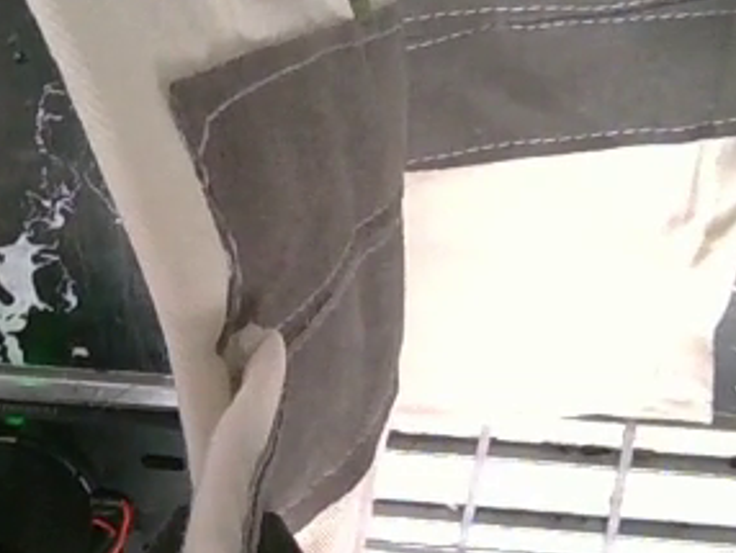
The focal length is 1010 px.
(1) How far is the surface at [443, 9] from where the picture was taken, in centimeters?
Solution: 29.0 cm.
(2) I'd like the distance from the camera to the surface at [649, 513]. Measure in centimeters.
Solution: 37.1 cm.
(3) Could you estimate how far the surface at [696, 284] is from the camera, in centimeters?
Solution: 32.1 cm.
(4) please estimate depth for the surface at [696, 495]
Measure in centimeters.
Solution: 36.7 cm.
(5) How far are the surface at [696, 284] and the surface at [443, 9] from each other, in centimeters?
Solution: 11.3 cm.
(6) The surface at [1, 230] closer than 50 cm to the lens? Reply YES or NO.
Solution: YES.
